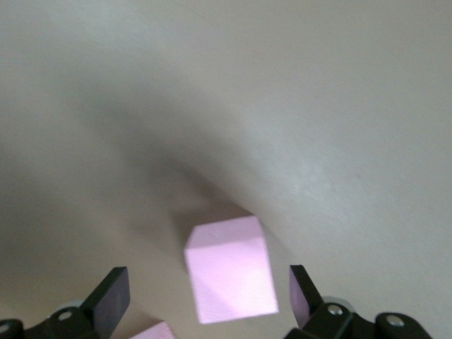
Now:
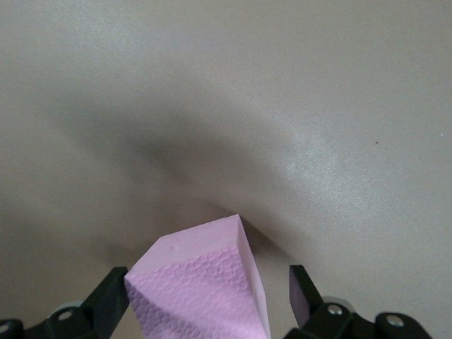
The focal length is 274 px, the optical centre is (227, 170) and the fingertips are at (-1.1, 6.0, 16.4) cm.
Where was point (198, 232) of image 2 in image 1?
[228, 227]
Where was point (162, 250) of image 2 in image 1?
[206, 236]
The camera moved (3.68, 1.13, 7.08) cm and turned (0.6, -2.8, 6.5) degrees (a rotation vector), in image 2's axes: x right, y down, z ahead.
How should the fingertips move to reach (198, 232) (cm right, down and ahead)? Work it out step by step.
Same point in image 1: (228, 227)
Lens distortion: small
With the camera's turn undone = (228, 227) rotated by (-0.6, 2.8, -6.5) degrees = (248, 229)
Shift in x = 248 − 198 = 50 px
Pixels from centre = 248 − 227 = 21 px
Depth = (focal length × move right − pixels from centre × move ahead) / shift = (274 × 3.68 − 21 × 7.08) / 50 = (1008.32 − 148.68) / 50 = 859.64 / 50 = 17.2 cm
Right of the camera = (x − centre x) × depth / focal length = (198 − 227) × 17.2 / 274 = -1.8 cm
Down from the camera = (y − centre y) × depth / focal length = (232 − 170) × 17.2 / 274 = 3.9 cm
Offset = (right, down, depth) − fingertips = (-1.8, 3.9, 17.2) − (-1.1, 6.0, 16.4) = (-0.7, -2.1, 0.8) cm
Between the fingers? no
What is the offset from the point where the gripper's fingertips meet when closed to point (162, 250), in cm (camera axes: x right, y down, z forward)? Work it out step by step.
Same point in image 1: (206, 236)
Lens distortion: small
With the camera's turn undone = (206, 236) rotated by (-0.6, 2.8, -6.5) degrees = (227, 240)
Shift in x = 227 − 162 = 65 px
Pixels from centre = 227 − 227 = 0 px
Depth = (focal length × move right − pixels from centre × move ahead) / shift = (274 × 3.68 − 0 × 7.08) / 65 = (1008.32 − 0) / 65 = 1008.32 / 65 = 15.5 cm
Right of the camera = (x − centre x) × depth / focal length = (162 − 227) × 15.5 / 274 = -3.7 cm
Down from the camera = (y − centre y) × depth / focal length = (250 − 170) × 15.5 / 274 = 4.5 cm
Offset = (right, down, depth) − fingertips = (-3.7, 4.5, 15.5) − (-1.1, 6.0, 16.4) = (-2.6, -1.5, -0.9) cm
Between the fingers? maybe
